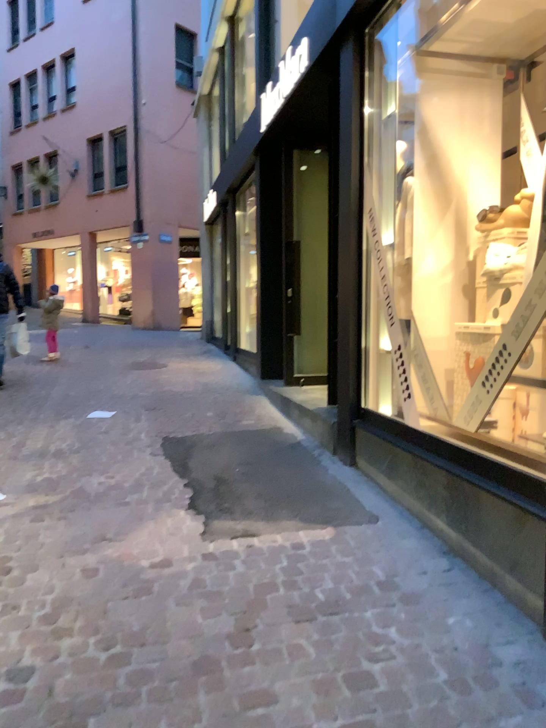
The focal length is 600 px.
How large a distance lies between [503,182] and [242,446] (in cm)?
257

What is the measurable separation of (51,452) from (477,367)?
292 centimetres

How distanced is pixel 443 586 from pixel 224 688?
104 cm

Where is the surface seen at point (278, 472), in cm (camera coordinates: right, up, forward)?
(4, -73, 381)

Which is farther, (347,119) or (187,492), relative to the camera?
(347,119)

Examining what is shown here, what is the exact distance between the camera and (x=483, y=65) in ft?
13.3

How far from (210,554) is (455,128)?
3.20 m

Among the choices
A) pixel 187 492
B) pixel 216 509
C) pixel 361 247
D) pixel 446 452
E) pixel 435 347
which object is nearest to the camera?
pixel 446 452

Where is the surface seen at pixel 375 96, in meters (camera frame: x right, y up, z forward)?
(0.68, 1.70, 3.93)

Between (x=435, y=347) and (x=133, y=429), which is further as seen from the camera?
(x=133, y=429)

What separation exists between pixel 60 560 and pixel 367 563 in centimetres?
137

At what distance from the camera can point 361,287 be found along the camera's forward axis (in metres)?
3.98

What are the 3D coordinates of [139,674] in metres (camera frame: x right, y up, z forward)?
(-0.42, -1.00, 1.90)

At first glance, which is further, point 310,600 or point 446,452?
point 446,452

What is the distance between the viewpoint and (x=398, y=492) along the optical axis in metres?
3.31

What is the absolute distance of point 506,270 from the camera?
11.2 ft

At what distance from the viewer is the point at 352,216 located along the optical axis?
12.8 ft

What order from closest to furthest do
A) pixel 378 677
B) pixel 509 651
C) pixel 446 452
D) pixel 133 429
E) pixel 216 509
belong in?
pixel 378 677 < pixel 509 651 < pixel 446 452 < pixel 216 509 < pixel 133 429

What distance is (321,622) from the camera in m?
2.18

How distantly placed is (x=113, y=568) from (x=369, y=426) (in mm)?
1819

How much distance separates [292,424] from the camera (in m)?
4.69

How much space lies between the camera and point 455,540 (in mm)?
2691

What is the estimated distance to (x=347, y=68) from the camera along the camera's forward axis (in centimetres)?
399
